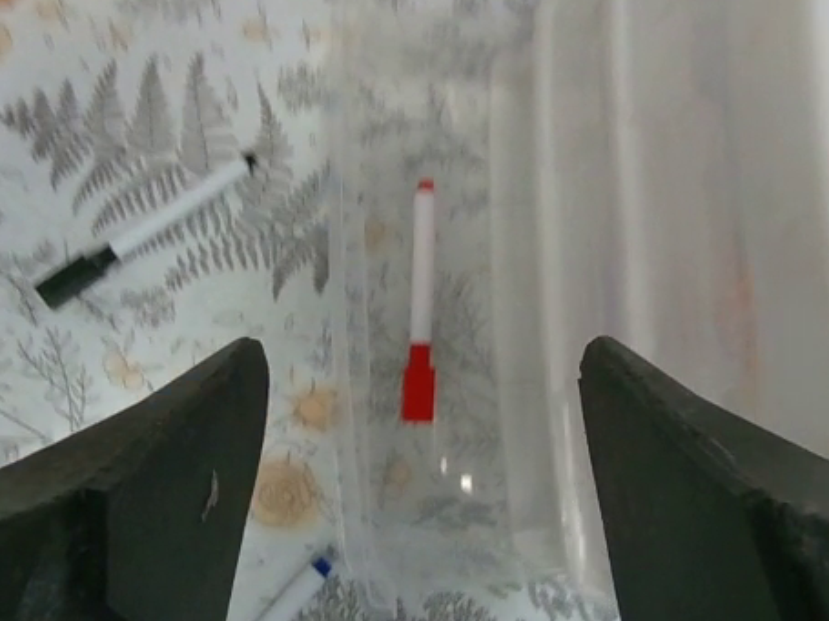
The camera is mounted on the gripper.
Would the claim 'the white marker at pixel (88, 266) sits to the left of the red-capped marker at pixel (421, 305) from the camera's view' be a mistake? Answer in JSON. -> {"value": "no"}
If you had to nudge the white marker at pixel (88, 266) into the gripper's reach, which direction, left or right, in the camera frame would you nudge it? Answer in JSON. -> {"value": "right"}
